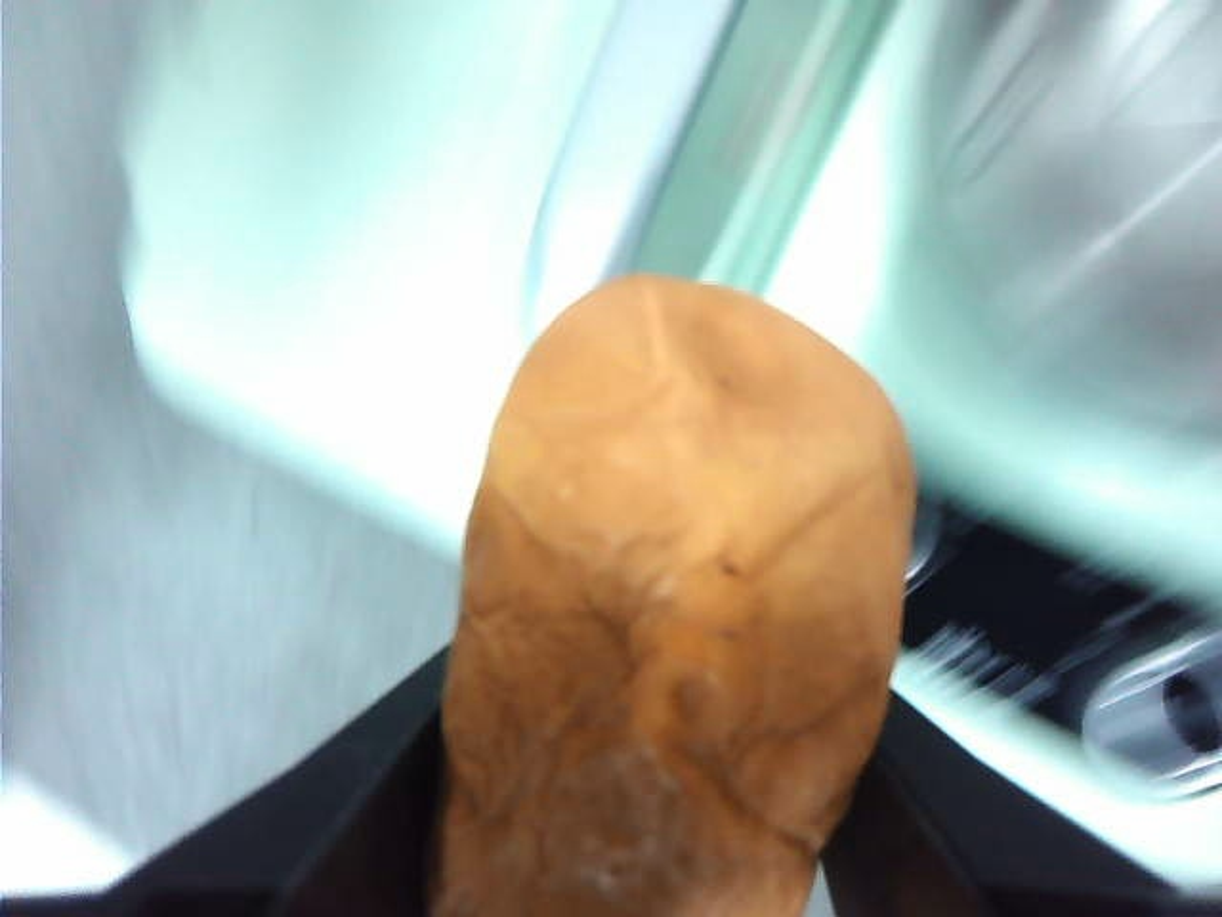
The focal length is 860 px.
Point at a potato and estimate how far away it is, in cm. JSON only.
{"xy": [684, 558], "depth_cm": 8.4}
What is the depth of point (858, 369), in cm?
9.9
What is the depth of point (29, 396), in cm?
36.3
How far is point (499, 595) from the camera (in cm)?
9.1
